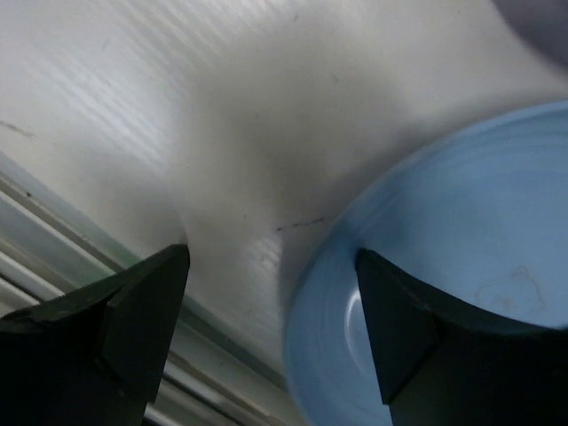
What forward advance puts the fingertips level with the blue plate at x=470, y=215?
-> 0.014 m
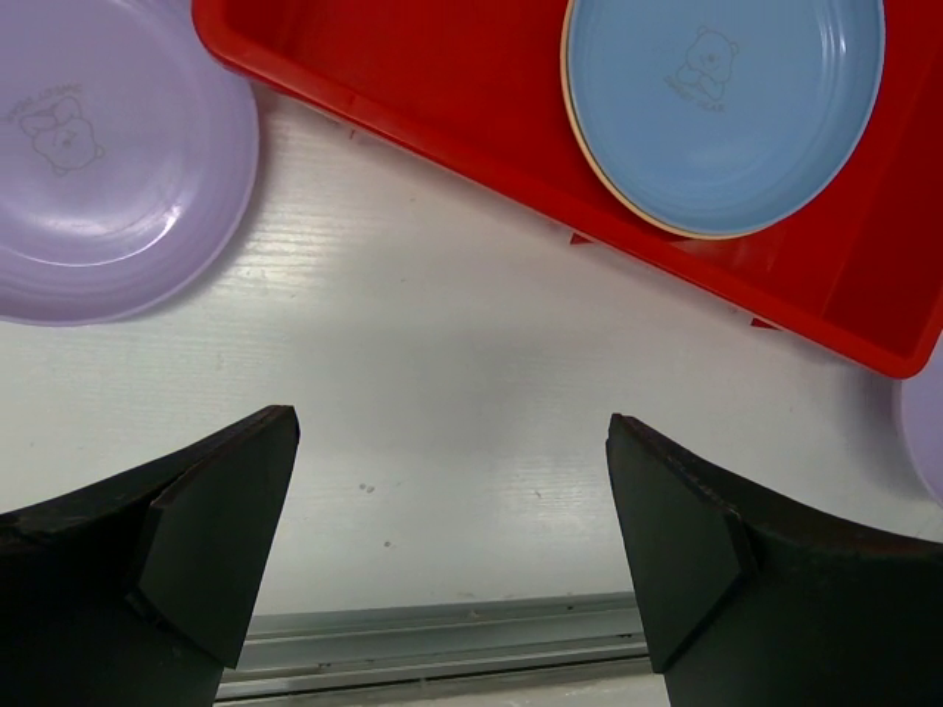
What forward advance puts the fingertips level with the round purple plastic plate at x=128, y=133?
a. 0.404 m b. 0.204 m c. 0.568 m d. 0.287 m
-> b
